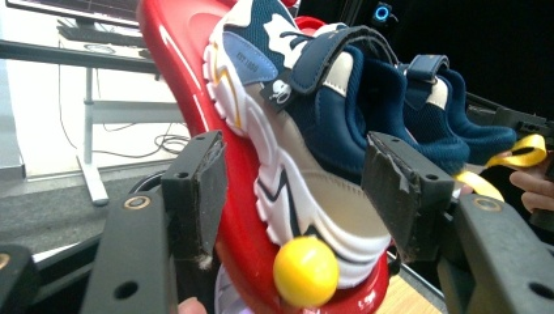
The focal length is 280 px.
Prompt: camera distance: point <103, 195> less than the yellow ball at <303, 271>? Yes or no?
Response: No

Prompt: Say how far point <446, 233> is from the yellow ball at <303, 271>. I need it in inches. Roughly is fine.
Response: 3 in

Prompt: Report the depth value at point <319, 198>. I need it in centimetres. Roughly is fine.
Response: 16 cm

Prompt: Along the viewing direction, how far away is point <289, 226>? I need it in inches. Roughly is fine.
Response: 6 in

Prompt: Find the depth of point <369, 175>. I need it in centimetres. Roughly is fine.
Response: 10 cm

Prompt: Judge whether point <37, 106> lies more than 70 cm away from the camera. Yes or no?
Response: Yes

